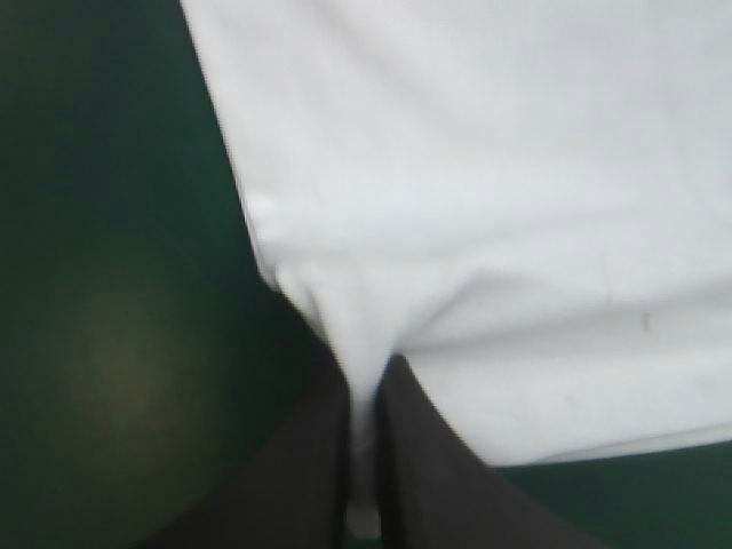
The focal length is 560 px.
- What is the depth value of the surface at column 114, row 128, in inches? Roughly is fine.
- 6 inches
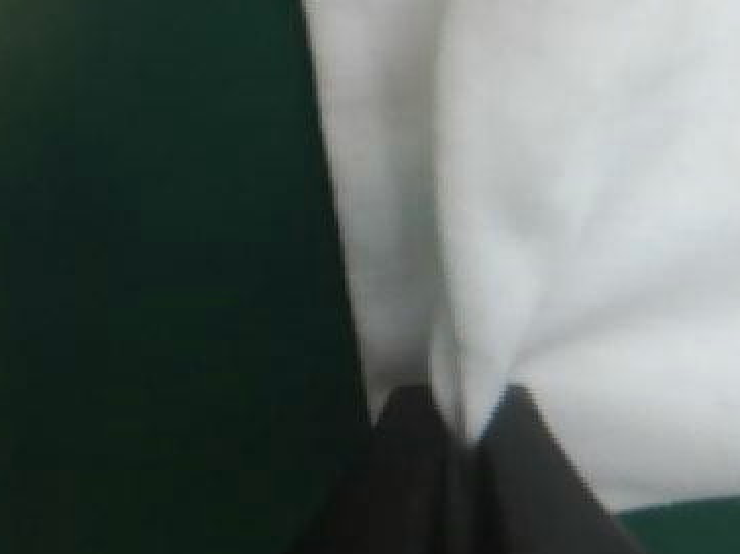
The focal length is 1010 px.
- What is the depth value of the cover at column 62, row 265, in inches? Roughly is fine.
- 5 inches
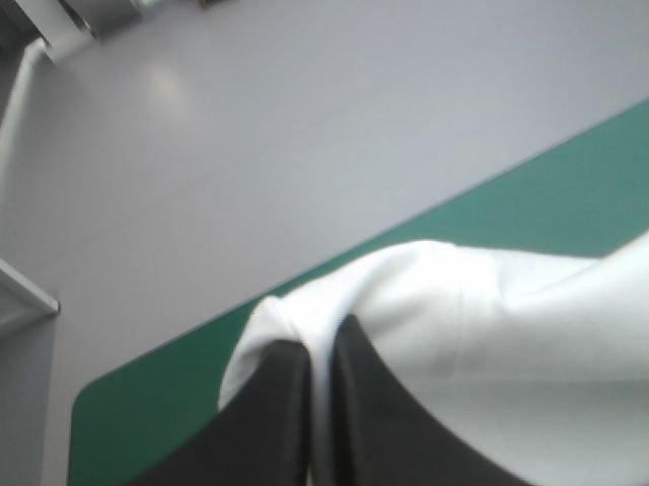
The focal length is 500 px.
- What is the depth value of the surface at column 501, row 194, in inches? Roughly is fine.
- 27 inches
